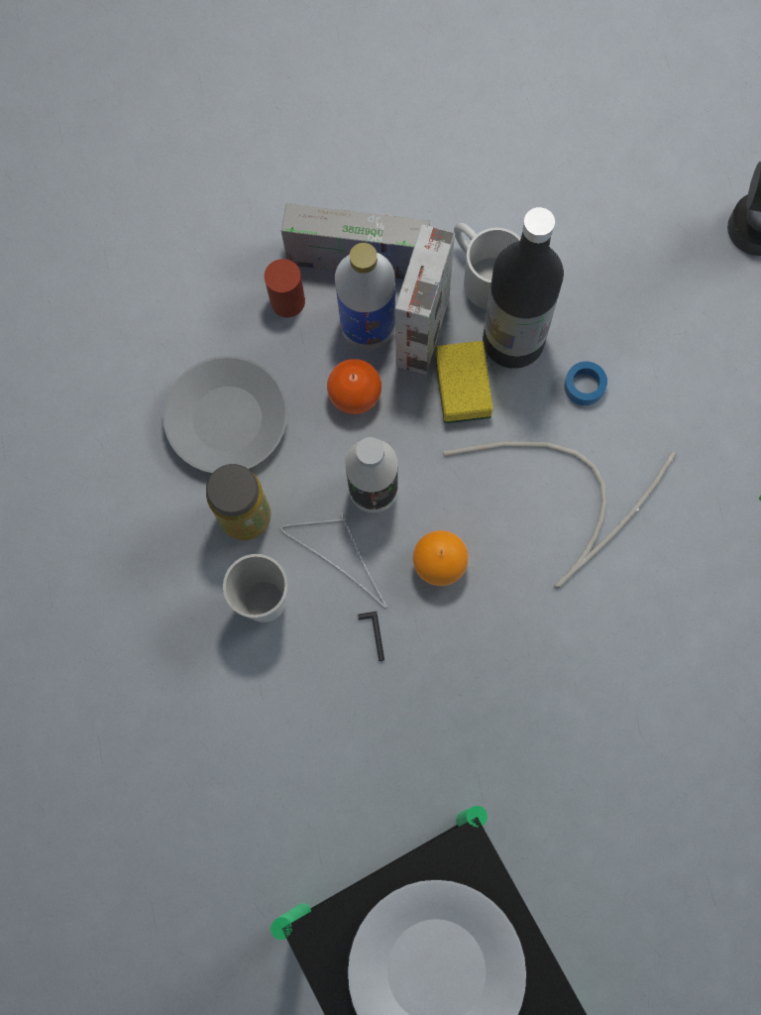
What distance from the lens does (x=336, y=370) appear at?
4.791ft

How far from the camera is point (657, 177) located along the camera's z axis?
1.57 meters

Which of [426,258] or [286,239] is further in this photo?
[286,239]

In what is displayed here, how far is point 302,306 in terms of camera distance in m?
1.53

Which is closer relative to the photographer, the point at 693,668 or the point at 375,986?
the point at 375,986

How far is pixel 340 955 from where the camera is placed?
1.11m

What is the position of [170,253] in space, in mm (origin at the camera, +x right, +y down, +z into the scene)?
(-262, -318, 1559)

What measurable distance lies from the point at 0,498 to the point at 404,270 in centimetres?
55.7

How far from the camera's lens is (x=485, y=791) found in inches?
54.48

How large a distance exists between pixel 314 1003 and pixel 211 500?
0.55m

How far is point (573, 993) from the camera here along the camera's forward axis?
109.8 centimetres

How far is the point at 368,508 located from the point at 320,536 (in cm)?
6.5

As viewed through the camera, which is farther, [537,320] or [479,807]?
[537,320]

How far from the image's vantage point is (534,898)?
1.35 m

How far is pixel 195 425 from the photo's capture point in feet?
4.91

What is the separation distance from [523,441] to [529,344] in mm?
117

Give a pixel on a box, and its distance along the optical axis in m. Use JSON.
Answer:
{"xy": [423, 298], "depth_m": 1.349}

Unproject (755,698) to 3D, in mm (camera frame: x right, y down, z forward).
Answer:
(423, 215, 1404)
